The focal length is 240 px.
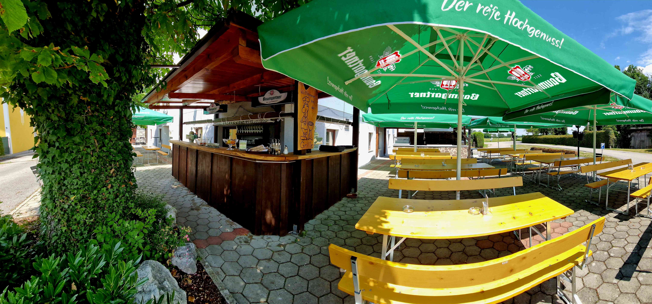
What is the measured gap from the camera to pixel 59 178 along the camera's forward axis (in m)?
2.28

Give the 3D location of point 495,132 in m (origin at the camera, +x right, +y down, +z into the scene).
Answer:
(14.97, -1.69, 21.36)

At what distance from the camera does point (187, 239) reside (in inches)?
111

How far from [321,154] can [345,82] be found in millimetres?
1793

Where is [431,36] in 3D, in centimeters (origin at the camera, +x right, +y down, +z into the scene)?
(136, -149, 311)

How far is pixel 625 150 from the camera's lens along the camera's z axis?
18.6 metres

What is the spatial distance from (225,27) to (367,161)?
10.7 metres

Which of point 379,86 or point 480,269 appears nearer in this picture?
point 480,269

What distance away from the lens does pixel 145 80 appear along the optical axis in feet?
9.46

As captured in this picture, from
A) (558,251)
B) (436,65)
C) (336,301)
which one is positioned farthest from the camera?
(436,65)

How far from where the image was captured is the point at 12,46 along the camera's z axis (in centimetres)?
165

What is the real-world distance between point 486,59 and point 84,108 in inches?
195

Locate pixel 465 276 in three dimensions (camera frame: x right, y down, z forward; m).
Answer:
(0.81, 0.72, 1.40)

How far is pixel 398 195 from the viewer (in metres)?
5.21

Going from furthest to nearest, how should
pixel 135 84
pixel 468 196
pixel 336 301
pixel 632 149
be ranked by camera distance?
pixel 632 149, pixel 468 196, pixel 135 84, pixel 336 301

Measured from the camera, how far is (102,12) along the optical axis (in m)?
2.20

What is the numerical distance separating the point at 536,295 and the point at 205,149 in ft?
17.8

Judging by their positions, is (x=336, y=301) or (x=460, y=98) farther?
(x=460, y=98)

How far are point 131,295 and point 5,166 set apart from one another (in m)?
14.2

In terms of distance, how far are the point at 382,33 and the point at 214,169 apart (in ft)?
13.4

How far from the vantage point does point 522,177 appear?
22.7 feet

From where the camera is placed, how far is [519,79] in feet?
11.0

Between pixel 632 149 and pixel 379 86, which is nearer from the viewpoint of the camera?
pixel 379 86
